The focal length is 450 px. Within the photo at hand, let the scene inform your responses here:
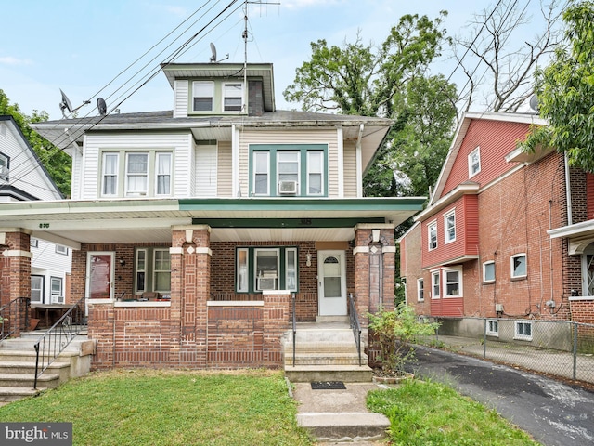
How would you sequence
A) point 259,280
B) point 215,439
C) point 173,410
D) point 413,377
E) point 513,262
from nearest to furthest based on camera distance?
1. point 215,439
2. point 173,410
3. point 413,377
4. point 259,280
5. point 513,262

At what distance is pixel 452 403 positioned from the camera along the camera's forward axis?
6852 mm

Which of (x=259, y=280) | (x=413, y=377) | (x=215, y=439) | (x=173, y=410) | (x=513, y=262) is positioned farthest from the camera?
(x=513, y=262)

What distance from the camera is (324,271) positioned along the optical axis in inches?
506

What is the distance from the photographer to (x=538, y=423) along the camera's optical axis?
645 centimetres

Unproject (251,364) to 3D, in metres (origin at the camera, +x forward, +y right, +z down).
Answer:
(9.70, -0.99, 3.06)

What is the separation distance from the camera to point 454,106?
28188mm

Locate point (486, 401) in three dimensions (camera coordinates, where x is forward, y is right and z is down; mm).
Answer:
(7477, 3159, 2974)

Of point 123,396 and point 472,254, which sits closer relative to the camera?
point 123,396

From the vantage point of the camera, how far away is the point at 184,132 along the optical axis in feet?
42.1

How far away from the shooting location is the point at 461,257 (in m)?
18.9

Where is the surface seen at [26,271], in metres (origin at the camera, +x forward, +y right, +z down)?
(10.76, -6.48, 1.17)

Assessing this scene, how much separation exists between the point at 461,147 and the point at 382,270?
12.8 metres

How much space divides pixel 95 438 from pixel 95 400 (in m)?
1.68

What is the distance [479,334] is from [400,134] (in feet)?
44.3

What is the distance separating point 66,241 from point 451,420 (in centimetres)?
1086

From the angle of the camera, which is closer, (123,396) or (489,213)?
(123,396)

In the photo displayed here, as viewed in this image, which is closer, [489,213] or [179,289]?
[179,289]

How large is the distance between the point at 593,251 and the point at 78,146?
15.5 meters

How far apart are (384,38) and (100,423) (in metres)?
29.0

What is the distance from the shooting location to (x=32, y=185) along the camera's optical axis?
926 inches

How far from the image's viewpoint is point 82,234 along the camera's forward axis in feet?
38.9

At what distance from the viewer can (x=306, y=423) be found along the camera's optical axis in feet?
19.8
